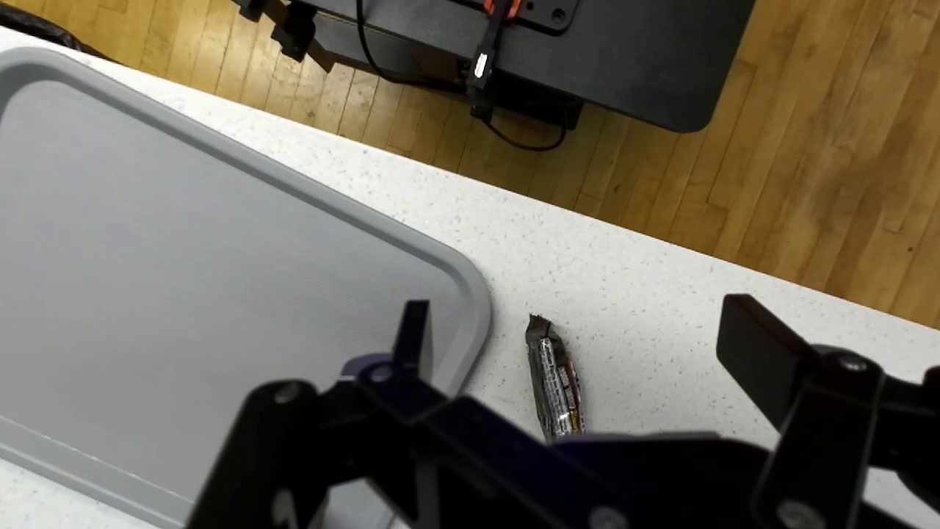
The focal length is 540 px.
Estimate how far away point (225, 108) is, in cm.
40.0
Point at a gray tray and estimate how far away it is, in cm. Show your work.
Location: (203, 278)
Edges: (94, 496), (263, 156)
Apparent size = sqrt((263 - 94)^2 + (496 - 156)^2) = 380 px
Real size: about 30.2 cm
Depth = focal length * real size / apparent size = 540 * 30.2 / 380 = 42.9 cm
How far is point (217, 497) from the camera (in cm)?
8.0
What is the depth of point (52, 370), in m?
0.425
